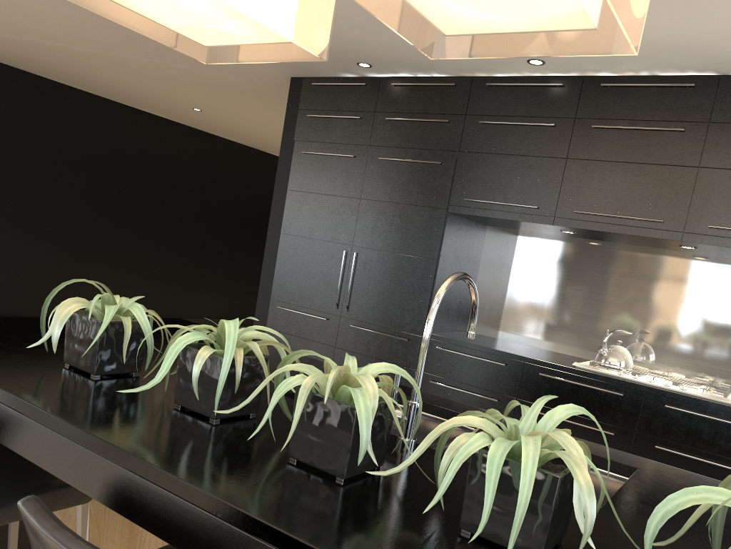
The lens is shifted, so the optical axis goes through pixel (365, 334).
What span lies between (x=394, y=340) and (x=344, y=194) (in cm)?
115

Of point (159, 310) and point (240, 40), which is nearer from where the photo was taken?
point (240, 40)

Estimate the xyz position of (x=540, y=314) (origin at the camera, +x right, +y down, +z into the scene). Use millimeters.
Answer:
(1267, -145, 4555)

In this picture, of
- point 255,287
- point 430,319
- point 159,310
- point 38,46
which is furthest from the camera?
point 255,287

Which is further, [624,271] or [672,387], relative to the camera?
[624,271]

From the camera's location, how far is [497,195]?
4.00 metres

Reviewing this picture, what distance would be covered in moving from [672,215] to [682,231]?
103mm

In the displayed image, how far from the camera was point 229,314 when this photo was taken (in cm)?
976

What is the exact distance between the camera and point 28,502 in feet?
3.69

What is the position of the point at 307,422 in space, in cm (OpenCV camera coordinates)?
(-11, 17, 121)

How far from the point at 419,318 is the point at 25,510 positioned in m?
3.38

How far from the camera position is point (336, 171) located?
4.68 metres

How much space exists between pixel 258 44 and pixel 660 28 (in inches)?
77.2

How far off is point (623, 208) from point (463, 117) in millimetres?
1205

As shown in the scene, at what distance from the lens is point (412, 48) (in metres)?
3.79

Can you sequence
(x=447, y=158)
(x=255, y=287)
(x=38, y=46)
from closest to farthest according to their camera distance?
(x=447, y=158) < (x=38, y=46) < (x=255, y=287)

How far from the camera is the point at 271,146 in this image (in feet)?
29.6

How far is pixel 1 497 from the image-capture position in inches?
62.4

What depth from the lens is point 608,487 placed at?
1.68 metres

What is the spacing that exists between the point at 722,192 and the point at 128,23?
9.73 ft

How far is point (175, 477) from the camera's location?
1071mm

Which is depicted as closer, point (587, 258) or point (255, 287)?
point (587, 258)

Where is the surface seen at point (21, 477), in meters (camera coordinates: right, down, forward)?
(-0.94, 0.39, 1.71)
